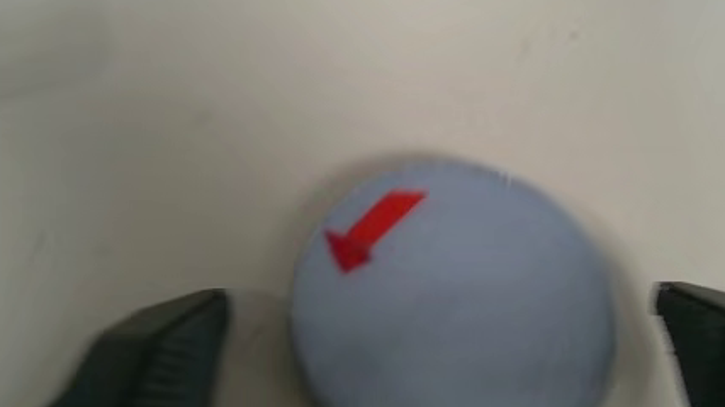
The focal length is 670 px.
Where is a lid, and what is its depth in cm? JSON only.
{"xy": [450, 321], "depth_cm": 9.4}
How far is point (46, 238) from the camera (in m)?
0.105
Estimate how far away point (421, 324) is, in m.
0.094
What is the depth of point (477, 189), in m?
0.103
